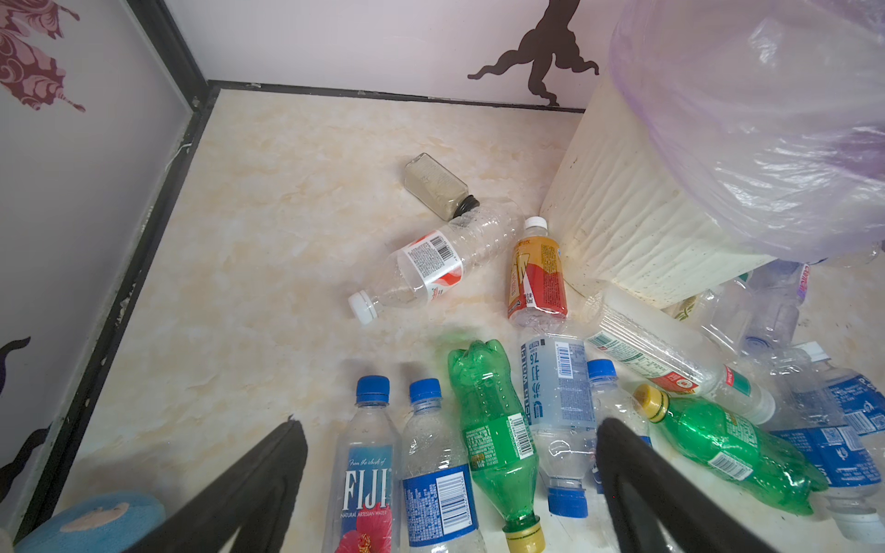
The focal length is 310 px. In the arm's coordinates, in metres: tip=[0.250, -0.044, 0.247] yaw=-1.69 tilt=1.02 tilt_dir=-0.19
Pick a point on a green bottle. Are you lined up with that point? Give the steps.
Green bottle: at (496, 434)
Going straight down, the gripper lands at: (420, 458)
Gap right in the picture ≈ 0.063 m
Gap up in the picture ≈ 0.016 m
Picture right, in the arm's axes = (cos(yaw), sin(yaw)) = (cos(-1.69), sin(-1.69)) = (-0.119, -0.993)
Picture up, in the arm's axes = (-sin(yaw), cos(yaw)) = (0.993, -0.119)
Move = gap right · picture right + gap up · picture up = 0.063 · (-0.119, -0.993) + 0.016 · (0.993, -0.119) = (0.008, -0.064) m
Target = tip + move = (0.250, -0.044) + (0.008, -0.064) = (0.258, -0.108) m
Distance to move = √(0.008² + (-0.064)²) = 0.064 m
Lined up (within 0.02 m)? 0.064 ≥ 0.02, so no
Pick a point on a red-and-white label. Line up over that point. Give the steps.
Red-and-white label: at (431, 256)
Going straight down, the gripper lands at: (420, 458)
Gap right in the picture ≈ 0.004 m
Gap up in the picture ≈ 0.173 m
Picture right, in the arm's axes = (cos(yaw), sin(yaw)) = (cos(-1.69), sin(-1.69)) = (-0.119, -0.993)
Picture up, in the arm's axes = (-sin(yaw), cos(yaw)) = (0.993, -0.119)
Move = gap right · picture right + gap up · picture up = 0.004 · (-0.119, -0.993) + 0.173 · (0.993, -0.119) = (0.171, -0.025) m
Target = tip + move = (0.250, -0.044) + (0.171, -0.025) = (0.421, -0.069) m
Distance to move = √(0.171² + (-0.025)²) = 0.173 m
Lined up before moving (within 0.02 m)? 0.173 ≥ 0.02, so no
